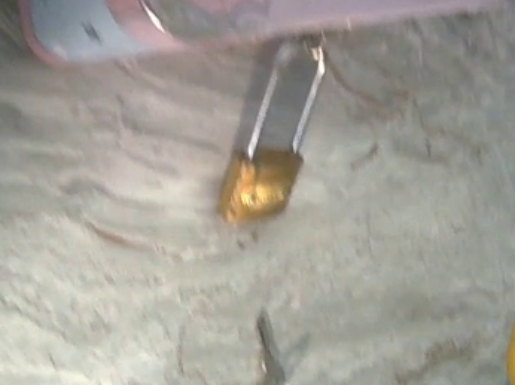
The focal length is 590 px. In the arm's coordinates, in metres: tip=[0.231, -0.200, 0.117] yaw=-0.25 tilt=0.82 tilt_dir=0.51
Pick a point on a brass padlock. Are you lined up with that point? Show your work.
Brass padlock: pixel (261, 176)
Spot straight below the gripper: (1, 263)
Offset right in the picture ≈ 0.087 m
Offset up in the picture ≈ 0.026 m
Picture right, in the arm's axes = (cos(yaw), sin(yaw)) = (cos(-0.25), sin(-0.25)) = (0.969, -0.247)
Picture up, in the arm's axes = (-sin(yaw), cos(yaw)) = (0.247, 0.969)
Move = offset right × picture right + offset up × picture up = 0.087 × (0.969, -0.247) + 0.026 × (0.247, 0.969) = (0.091, 0.004) m
Target = tip + move = (0.231, -0.200) + (0.091, 0.004) = (0.322, -0.196) m
Length of the move = √(0.091² + 0.004²) = 0.091 m
Lined up (within 0.02 m)? 0.091 ≥ 0.02, so no
